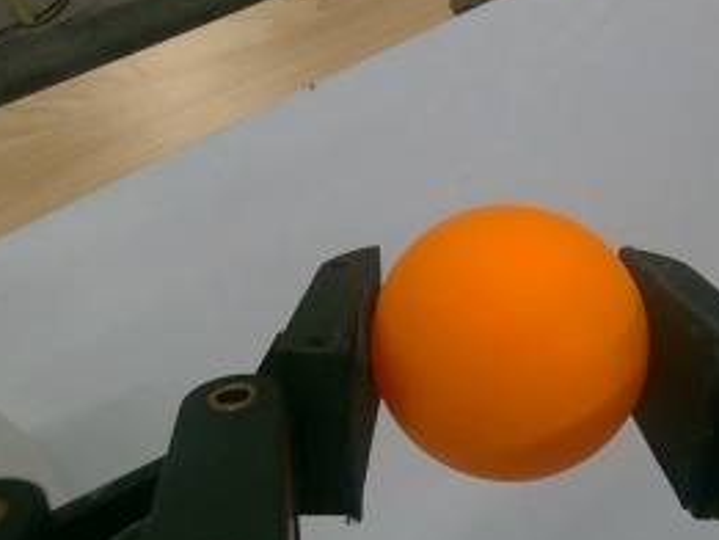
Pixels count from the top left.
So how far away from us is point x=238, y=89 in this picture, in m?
0.367 m
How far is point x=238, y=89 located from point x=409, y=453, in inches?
9.5 in
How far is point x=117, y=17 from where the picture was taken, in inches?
57.3 in
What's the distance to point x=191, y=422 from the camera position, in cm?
7.0 cm
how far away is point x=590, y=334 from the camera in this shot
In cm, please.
7.9 cm
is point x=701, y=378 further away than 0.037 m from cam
Yes
